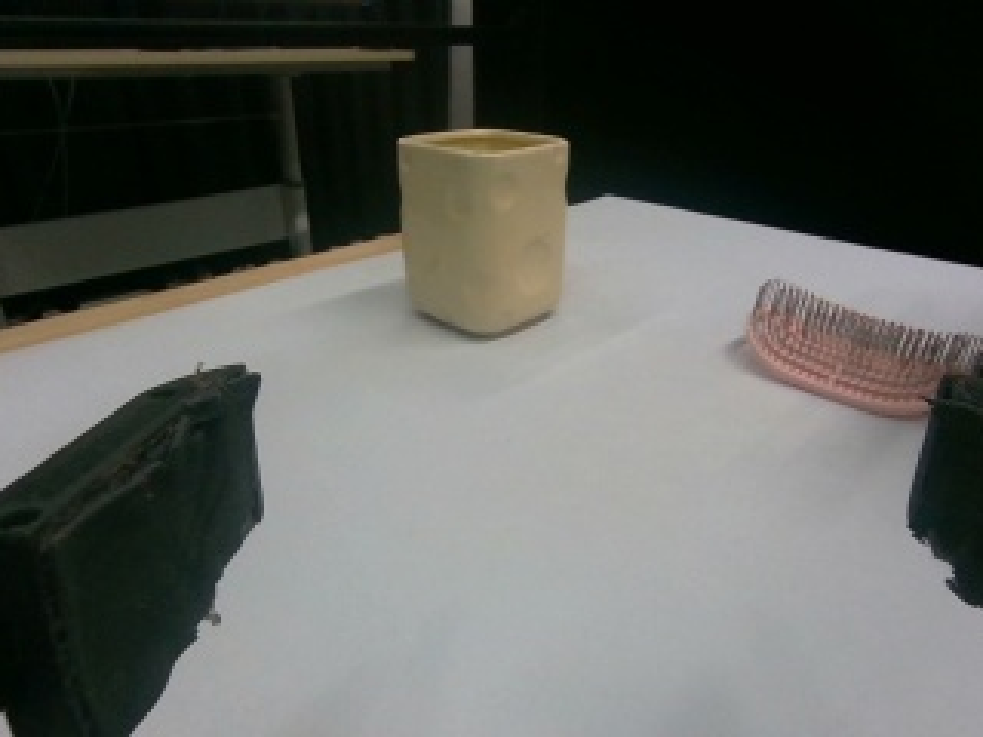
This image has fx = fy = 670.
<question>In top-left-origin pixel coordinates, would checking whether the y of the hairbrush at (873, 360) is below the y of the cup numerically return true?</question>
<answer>No</answer>
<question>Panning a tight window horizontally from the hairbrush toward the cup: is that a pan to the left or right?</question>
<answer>Left</answer>
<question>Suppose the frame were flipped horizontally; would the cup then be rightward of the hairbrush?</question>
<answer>Yes</answer>
